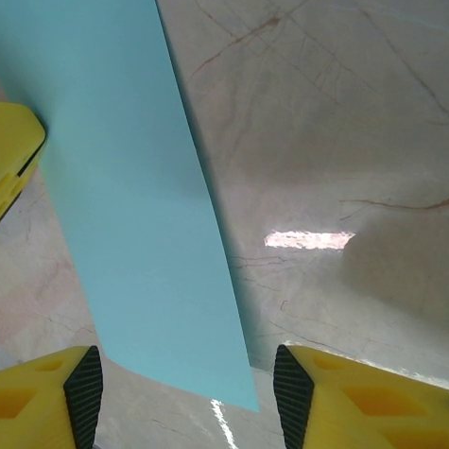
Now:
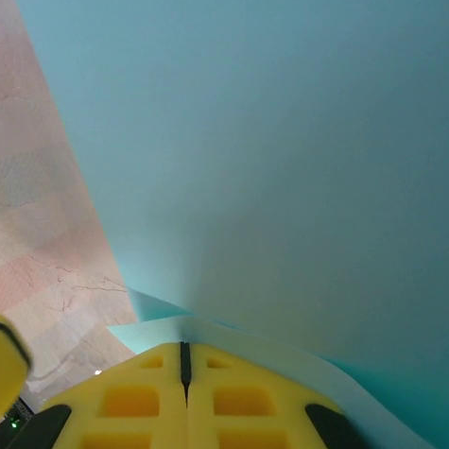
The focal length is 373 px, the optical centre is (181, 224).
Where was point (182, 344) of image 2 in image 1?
on the gripper
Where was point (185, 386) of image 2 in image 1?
on the gripper
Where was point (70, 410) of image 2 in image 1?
on the gripper
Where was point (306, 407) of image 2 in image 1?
on the gripper
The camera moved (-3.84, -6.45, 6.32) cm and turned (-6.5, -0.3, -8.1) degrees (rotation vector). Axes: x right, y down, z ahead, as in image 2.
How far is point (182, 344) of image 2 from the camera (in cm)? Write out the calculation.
In image 1: it moves with the camera, so can't triangulate
Depth: about 8.9 cm
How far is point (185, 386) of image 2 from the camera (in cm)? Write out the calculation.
In image 1: it moves with the camera, so can't triangulate
Depth: about 7.0 cm
